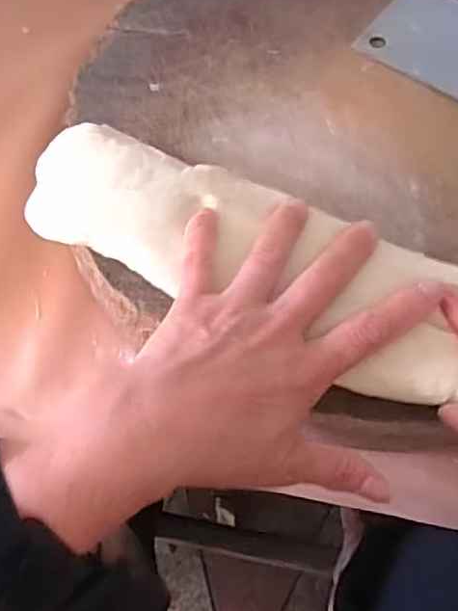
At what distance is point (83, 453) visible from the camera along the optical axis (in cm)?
22.5

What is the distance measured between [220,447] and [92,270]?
0.14 m

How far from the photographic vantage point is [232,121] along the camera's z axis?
393mm

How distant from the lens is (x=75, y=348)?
360 millimetres

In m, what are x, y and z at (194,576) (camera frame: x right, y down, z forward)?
(-0.058, 0.418, 0.966)

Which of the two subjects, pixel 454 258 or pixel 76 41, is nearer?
pixel 454 258

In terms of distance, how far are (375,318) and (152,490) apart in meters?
0.13

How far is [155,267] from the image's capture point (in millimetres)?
309

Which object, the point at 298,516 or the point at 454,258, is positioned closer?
the point at 454,258

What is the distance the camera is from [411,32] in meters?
0.43

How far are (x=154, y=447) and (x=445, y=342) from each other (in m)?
0.15

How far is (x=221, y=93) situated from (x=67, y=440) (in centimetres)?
26.2

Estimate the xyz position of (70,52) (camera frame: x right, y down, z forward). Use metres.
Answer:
(-0.121, -0.192, 0.459)

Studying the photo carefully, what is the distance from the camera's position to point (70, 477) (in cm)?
22.1

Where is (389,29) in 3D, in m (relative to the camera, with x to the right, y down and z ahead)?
(0.102, -0.182, 0.431)

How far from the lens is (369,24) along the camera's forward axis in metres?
0.43

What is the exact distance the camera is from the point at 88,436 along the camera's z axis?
9.02 inches

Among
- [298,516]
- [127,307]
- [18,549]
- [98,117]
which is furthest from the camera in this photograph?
[298,516]

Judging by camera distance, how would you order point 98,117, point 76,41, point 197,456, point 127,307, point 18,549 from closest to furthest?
point 18,549 < point 197,456 < point 127,307 < point 98,117 < point 76,41

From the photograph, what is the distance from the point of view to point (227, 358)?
0.870 ft

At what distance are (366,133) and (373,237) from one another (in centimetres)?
10.4

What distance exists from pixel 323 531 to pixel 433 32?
2.499 feet

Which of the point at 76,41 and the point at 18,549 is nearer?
the point at 18,549
